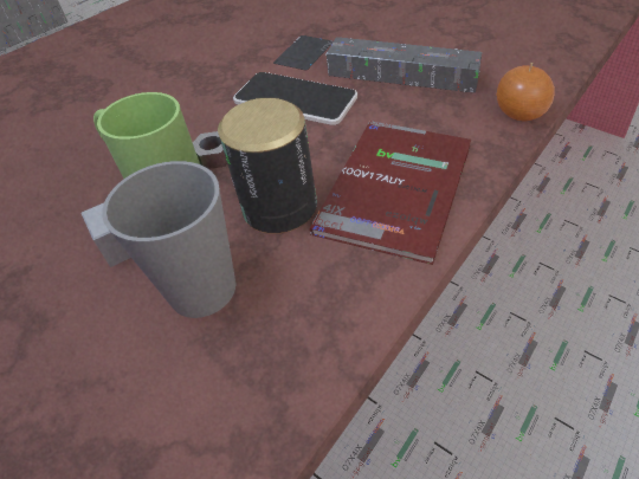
Report the depth value at the mug seen at (142, 121).
Estimated at 55.0 centimetres.
checking depth order, the cup seen at (181, 254) or the box seen at (405, 64) nearer the camera?
That's the cup.
How far does the nut seen at (210, 156) lie from the point of view of this shot?
Around 56.4 centimetres.
Can you tell me which is farther away, the spot at pixel (361, 133) or the spot at pixel (314, 312)?
That would be the spot at pixel (361, 133).
